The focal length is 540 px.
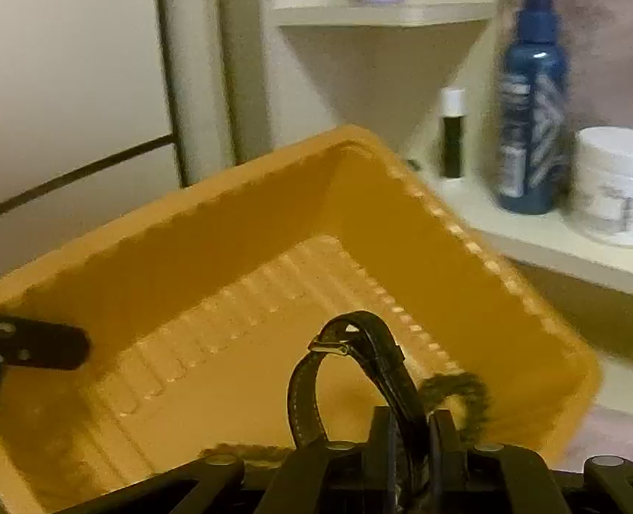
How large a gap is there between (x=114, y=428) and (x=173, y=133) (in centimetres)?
40.1

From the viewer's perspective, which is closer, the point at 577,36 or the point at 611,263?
the point at 611,263

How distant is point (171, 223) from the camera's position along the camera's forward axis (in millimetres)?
239

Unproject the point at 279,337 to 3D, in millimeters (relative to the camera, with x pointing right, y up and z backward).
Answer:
(-20, -43, -289)

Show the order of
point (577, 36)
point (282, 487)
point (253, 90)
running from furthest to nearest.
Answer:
1. point (253, 90)
2. point (577, 36)
3. point (282, 487)

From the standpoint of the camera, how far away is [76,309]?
0.712 ft

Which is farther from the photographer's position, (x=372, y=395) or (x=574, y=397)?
(x=372, y=395)

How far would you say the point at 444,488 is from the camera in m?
0.083

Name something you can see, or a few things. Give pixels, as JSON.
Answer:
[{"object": "black wristwatch", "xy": [354, 363]}]

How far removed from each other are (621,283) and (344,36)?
0.277 meters

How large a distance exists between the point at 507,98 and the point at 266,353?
200mm

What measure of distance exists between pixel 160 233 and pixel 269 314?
8.4 centimetres

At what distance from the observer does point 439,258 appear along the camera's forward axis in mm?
309

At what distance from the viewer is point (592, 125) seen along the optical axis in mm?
304

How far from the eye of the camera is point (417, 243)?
0.313 m

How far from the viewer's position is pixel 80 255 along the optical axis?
210 mm

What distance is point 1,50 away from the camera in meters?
0.402

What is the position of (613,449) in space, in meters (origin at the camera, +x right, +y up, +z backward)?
(0.165, -0.109, -0.260)
